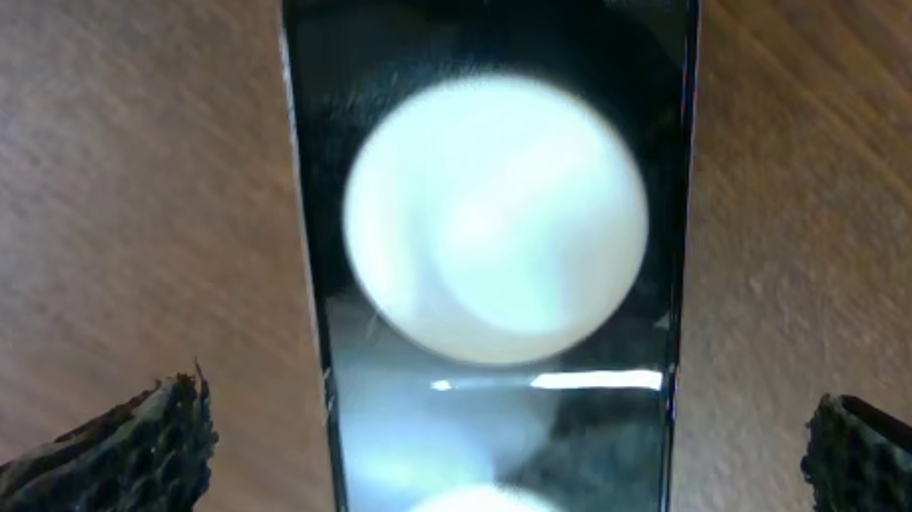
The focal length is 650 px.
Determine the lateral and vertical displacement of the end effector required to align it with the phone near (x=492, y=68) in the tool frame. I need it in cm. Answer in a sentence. It's 0.5cm to the left and 4.2cm up in the gripper's frame.
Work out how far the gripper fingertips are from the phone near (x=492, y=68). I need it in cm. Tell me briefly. Roughly 6.0cm.
